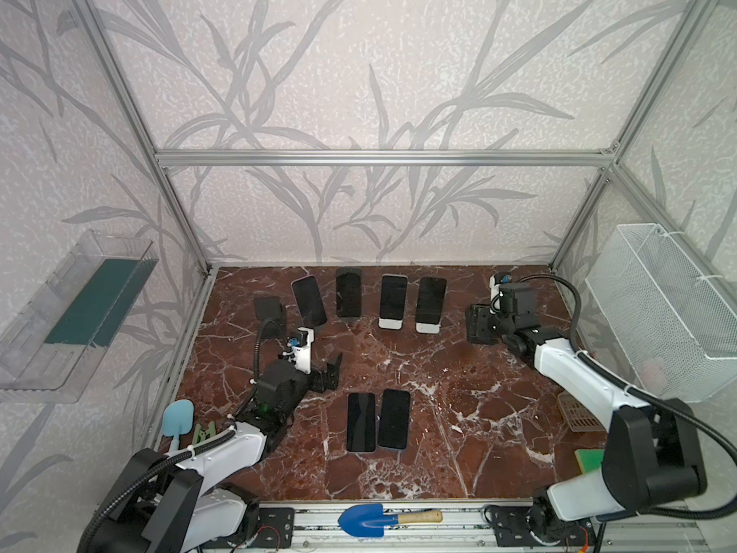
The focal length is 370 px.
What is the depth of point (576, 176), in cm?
104.1
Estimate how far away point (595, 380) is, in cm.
52.4
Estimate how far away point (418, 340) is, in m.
1.063
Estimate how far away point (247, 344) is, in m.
1.058
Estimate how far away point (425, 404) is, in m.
0.934
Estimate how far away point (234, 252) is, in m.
1.257
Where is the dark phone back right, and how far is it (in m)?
(429, 315), 1.051 m
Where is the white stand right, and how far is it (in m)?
(421, 327), 1.075 m
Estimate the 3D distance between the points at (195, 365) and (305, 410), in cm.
33.8
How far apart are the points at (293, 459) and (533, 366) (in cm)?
56.4
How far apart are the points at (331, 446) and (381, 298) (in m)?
0.405
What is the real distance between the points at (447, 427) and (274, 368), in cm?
46.4
